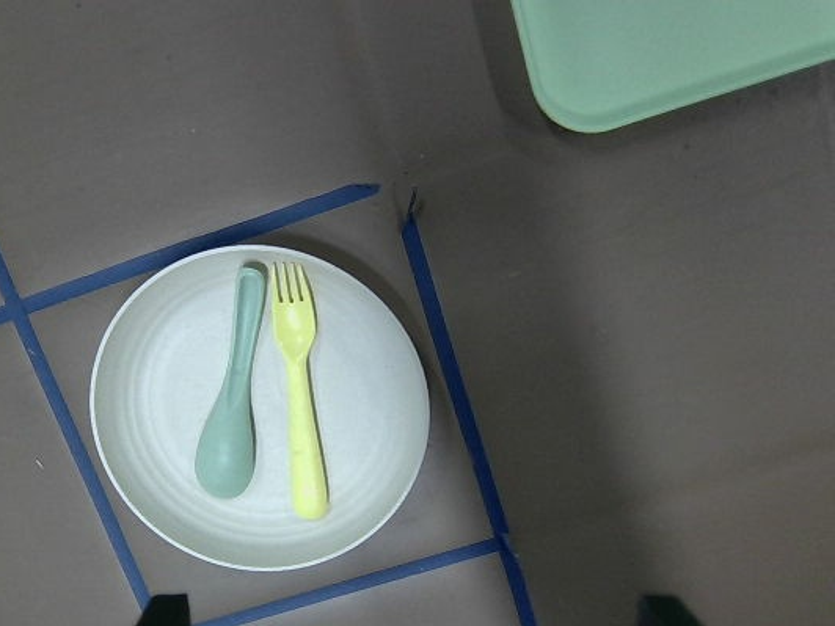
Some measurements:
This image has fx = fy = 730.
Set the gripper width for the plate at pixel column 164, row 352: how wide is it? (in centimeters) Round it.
21 cm.
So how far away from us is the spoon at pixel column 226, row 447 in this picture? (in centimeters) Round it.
46 cm.
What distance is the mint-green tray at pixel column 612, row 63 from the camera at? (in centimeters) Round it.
41 cm.
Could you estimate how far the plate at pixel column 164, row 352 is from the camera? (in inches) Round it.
18 in.
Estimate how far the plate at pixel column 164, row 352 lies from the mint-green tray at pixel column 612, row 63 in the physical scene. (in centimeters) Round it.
31 cm.
